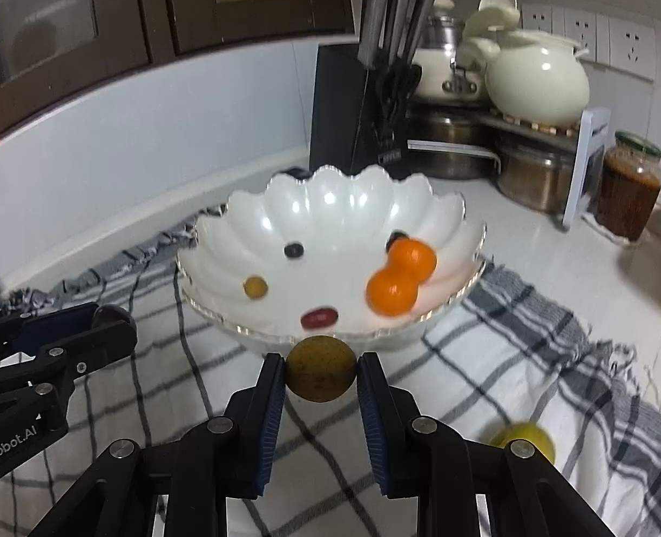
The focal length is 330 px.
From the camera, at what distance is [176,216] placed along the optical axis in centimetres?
46.4

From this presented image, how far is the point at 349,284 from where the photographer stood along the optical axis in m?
0.326

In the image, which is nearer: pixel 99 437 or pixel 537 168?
pixel 99 437

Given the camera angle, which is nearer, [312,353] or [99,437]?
[312,353]

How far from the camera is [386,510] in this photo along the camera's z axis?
162 millimetres

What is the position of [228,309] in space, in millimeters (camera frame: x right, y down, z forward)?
(-91, 36, 285)

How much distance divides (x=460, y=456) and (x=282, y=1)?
0.662m

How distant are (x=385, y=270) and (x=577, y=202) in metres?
0.287

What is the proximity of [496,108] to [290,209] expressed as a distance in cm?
34.6

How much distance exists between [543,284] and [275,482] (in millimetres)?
317

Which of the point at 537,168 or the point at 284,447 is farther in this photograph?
the point at 537,168

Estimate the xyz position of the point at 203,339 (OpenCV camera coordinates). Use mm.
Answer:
(-119, 66, 293)

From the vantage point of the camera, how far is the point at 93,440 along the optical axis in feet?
0.662

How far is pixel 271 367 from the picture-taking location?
11.0cm

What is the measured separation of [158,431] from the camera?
0.214 m

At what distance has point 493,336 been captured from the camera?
0.262m

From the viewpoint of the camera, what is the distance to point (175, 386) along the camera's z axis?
0.250 meters
